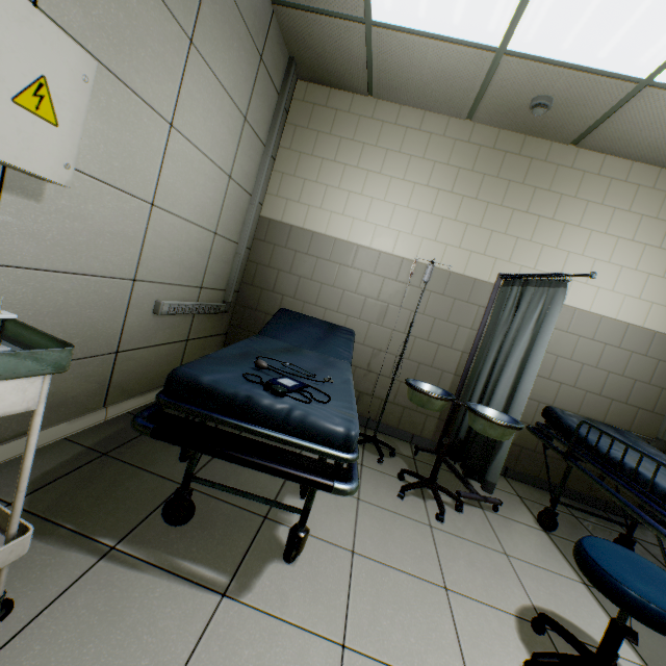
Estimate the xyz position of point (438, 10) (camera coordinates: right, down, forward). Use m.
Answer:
(0.71, -2.17, 2.25)

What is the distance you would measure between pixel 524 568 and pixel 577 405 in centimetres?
194

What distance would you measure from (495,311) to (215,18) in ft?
9.86

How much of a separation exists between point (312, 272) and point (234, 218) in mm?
950

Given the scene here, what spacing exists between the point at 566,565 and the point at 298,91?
15.4 feet

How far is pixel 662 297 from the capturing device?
10.4 ft

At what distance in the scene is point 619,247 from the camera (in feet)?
10.5

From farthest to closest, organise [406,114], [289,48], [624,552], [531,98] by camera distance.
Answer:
[406,114], [289,48], [531,98], [624,552]

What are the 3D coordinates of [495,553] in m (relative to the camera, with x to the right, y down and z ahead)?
(1.04, 1.41, 2.13)

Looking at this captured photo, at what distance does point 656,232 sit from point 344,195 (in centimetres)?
299

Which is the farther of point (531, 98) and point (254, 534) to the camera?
point (531, 98)

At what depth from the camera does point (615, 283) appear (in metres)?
3.22

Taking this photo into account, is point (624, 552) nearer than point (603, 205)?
Yes

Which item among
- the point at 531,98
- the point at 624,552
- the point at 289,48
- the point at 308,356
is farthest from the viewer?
the point at 289,48

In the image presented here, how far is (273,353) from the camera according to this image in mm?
2025

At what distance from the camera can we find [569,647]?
1583 mm

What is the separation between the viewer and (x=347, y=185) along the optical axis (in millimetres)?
3494

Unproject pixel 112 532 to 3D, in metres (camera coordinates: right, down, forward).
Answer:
(-0.95, 0.86, 1.44)

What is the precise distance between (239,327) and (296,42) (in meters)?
2.73

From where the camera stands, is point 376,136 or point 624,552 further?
point 376,136

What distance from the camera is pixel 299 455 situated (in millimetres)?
1266

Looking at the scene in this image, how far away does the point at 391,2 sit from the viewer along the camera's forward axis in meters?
2.29

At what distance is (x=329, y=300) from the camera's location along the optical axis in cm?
360
